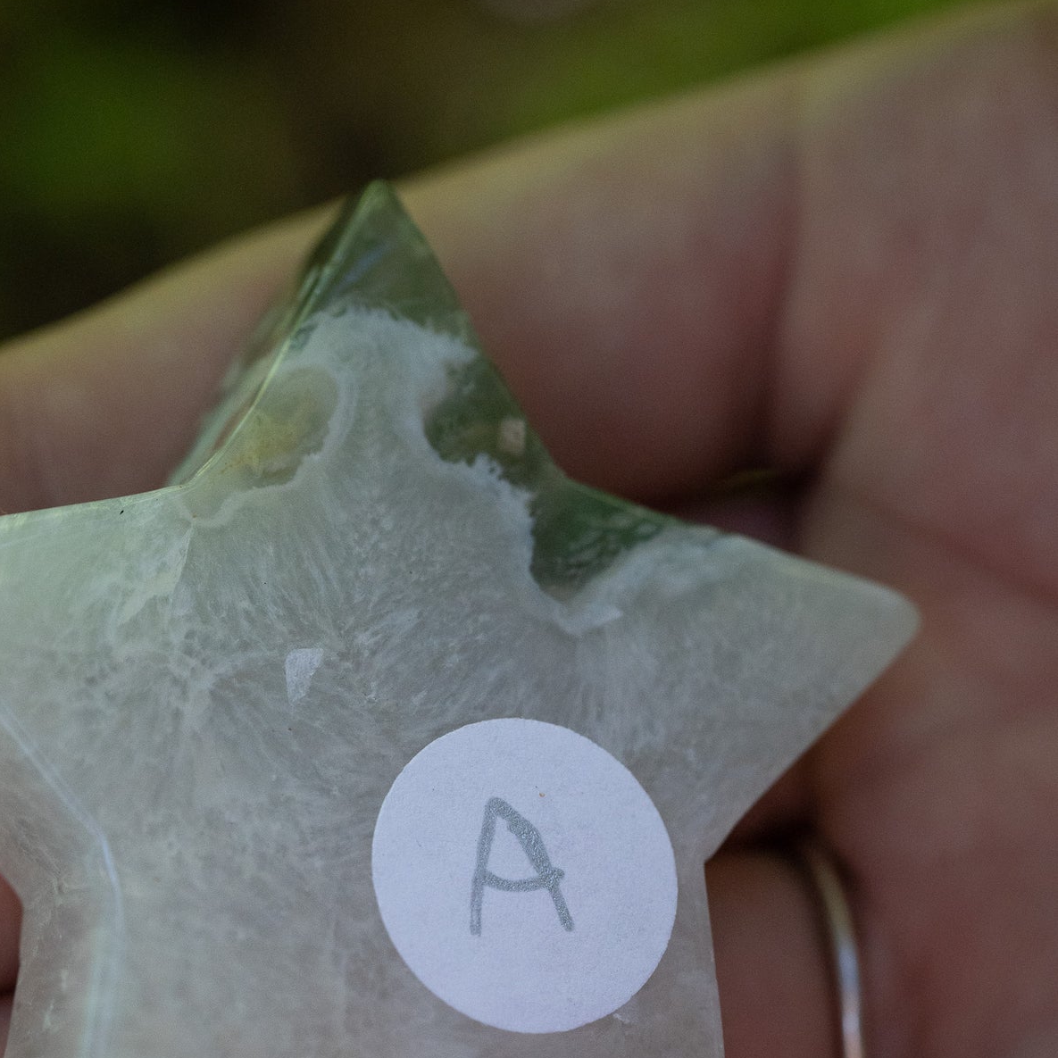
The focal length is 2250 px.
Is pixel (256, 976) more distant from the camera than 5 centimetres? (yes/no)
yes
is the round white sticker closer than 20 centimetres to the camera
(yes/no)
yes
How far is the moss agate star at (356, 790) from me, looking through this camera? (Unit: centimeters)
About 9.5 centimetres from the camera.
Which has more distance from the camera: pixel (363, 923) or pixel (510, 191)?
That would be pixel (510, 191).
